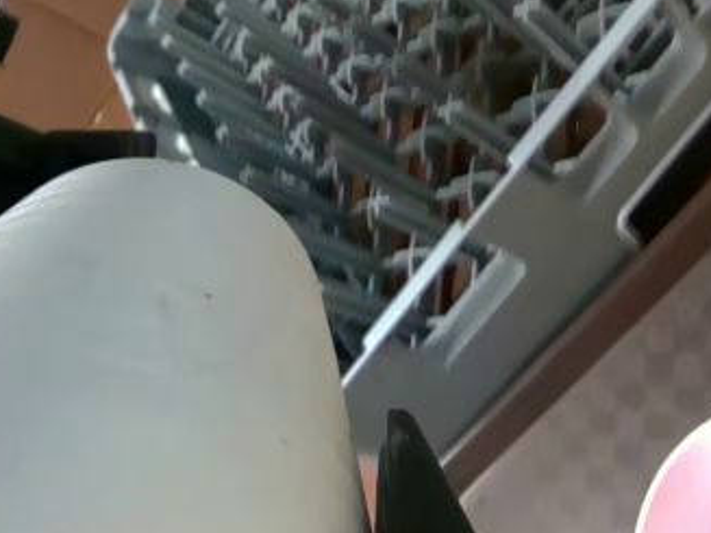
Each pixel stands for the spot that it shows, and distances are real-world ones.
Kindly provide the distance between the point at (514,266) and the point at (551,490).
10.6 centimetres
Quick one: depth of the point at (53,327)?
6.8 centimetres
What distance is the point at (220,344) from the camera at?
7.7 centimetres
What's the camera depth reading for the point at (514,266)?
29.8 centimetres
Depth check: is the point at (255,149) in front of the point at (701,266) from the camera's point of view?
nope
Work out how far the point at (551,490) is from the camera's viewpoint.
32.4 centimetres
